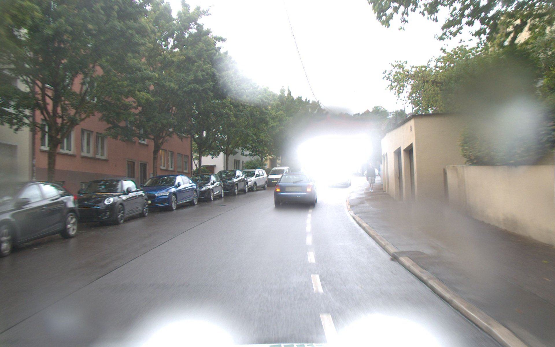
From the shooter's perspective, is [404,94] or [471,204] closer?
[471,204]

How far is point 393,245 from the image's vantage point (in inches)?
359

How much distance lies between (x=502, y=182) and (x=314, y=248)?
14.9 ft

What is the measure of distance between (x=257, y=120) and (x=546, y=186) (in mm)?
30872

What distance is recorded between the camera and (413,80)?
2376 cm

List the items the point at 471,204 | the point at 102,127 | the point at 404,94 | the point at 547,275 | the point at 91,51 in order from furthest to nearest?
the point at 102,127
the point at 404,94
the point at 91,51
the point at 471,204
the point at 547,275

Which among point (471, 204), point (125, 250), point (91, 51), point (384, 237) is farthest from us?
point (91, 51)

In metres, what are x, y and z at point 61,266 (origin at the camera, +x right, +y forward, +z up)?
(-3.69, 7.79, -1.52)

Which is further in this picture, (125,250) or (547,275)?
(125,250)

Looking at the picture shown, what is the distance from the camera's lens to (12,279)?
6838 mm

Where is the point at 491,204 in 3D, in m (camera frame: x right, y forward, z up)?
(5.03, 11.20, -0.76)

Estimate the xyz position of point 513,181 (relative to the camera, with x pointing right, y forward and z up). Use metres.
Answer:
(4.86, 9.81, -0.22)

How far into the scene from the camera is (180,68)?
80.3ft

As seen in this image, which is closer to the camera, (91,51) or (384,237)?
(384,237)

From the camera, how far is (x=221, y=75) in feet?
81.6

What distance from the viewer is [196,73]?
23204 mm

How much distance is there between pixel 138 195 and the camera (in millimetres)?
16472

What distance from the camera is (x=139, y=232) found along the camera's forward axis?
12.1 meters

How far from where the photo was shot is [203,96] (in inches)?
961

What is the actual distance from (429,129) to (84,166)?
17838mm

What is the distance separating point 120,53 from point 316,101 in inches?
1964

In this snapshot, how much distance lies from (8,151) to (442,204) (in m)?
17.5

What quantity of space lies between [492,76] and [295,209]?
31.1ft
